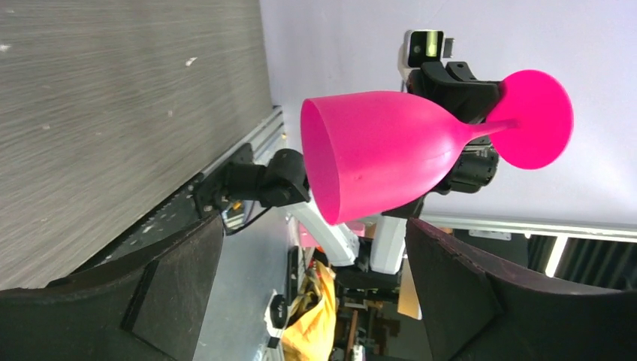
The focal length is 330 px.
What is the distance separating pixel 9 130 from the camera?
0.242 metres

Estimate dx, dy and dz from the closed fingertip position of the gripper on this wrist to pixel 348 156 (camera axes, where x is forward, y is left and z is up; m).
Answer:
(0.024, -0.019, 0.031)

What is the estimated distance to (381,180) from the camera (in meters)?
0.185

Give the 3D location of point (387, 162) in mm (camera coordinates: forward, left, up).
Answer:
(182, -38, 11)

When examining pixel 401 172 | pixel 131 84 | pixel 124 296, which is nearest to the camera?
pixel 124 296

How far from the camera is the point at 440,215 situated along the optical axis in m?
0.849

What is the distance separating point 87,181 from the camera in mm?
307

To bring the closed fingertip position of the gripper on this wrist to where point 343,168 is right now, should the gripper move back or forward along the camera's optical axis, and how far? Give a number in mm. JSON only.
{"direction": "forward", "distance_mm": 24}

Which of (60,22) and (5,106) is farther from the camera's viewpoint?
(60,22)

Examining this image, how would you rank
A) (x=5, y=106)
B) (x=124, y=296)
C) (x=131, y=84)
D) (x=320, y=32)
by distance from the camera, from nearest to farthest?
(x=124, y=296) → (x=5, y=106) → (x=131, y=84) → (x=320, y=32)

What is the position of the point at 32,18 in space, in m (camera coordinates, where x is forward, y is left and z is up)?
(0.254, 0.226, 0.129)

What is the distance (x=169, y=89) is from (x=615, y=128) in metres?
0.855

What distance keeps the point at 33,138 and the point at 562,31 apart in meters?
0.823

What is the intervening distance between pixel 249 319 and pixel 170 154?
0.425 metres

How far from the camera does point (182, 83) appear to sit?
1.432ft

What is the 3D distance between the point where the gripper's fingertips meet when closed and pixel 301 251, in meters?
0.921

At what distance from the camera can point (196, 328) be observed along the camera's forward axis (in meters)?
0.117

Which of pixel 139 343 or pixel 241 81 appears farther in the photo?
pixel 241 81

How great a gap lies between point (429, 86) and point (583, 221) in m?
0.717

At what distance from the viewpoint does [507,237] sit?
978mm

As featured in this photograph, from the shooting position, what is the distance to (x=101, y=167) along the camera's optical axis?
0.322m

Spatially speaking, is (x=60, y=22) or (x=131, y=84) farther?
(x=131, y=84)

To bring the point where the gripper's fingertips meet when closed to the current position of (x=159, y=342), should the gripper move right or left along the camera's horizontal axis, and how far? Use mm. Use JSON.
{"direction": "left", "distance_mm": 42}

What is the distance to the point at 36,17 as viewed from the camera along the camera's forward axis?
25.7 centimetres

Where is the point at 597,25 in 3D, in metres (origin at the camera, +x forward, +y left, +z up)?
(0.600, -0.521, 0.292)

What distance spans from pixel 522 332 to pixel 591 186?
2.928 ft

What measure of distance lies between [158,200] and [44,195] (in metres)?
0.137
